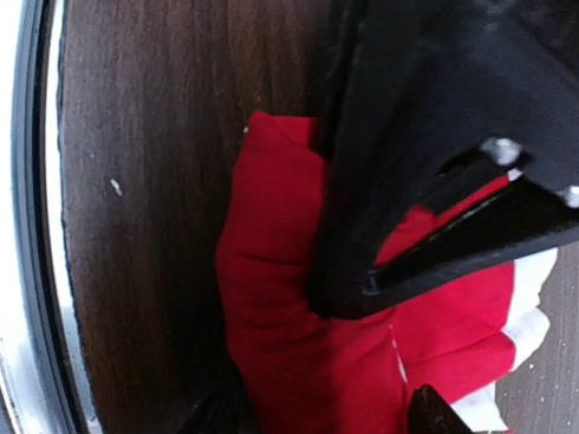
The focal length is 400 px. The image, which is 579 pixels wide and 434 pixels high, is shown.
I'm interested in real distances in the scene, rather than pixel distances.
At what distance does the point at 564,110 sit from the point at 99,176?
0.314 feet

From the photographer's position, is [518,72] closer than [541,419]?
Yes

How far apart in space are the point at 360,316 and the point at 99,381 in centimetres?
7.1

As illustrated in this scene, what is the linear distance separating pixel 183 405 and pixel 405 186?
0.09 metres

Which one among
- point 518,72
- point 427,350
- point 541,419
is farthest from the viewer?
point 541,419

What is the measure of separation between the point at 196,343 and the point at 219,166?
0.05 meters

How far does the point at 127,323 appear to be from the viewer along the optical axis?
3.80 inches

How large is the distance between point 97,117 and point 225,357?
0.07 meters

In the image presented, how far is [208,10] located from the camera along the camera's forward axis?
10.1 centimetres

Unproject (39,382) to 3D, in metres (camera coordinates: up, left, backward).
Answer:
(-0.044, 0.066, -0.086)

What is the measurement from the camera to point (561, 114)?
3.7 cm

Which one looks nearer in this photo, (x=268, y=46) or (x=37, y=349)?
(x=37, y=349)

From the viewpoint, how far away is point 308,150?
0.273 feet

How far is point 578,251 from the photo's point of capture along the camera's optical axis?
0.650 feet

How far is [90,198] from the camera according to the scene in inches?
3.60

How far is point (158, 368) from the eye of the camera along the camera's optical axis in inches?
3.94

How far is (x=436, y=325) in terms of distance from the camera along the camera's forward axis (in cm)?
11.8

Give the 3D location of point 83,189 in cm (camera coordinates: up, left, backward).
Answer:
(0.6, 5.1, -9.1)

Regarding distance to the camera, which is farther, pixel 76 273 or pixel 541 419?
pixel 541 419

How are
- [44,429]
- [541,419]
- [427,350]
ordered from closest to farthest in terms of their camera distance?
[44,429] → [427,350] → [541,419]

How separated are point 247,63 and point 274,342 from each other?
2.95 inches

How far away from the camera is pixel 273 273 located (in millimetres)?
90

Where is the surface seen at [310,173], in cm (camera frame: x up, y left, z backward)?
(0.9, -0.4, -8.3)
